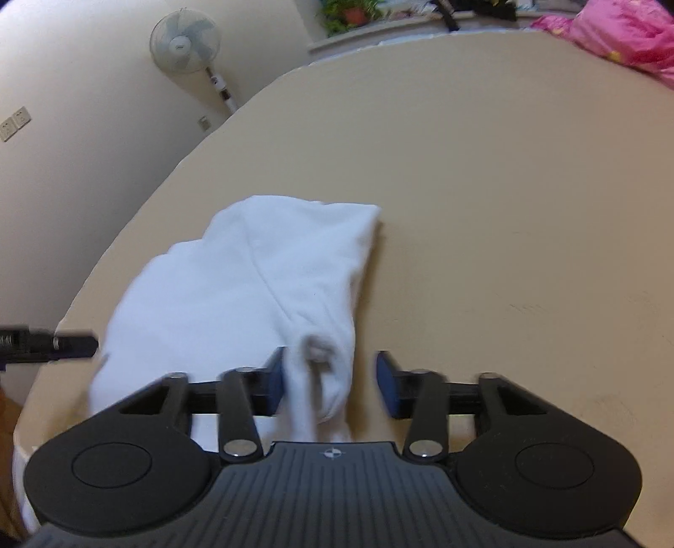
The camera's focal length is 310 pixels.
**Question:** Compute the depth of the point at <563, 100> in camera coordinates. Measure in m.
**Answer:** about 0.303m

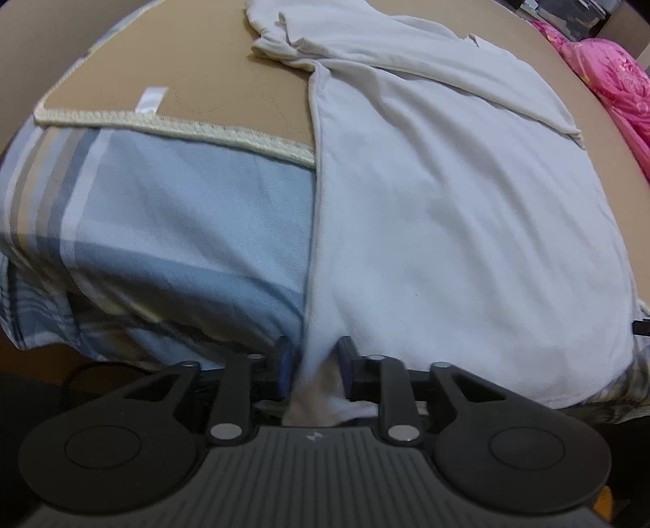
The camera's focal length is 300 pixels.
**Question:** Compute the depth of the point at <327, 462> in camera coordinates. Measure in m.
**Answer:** about 0.054m

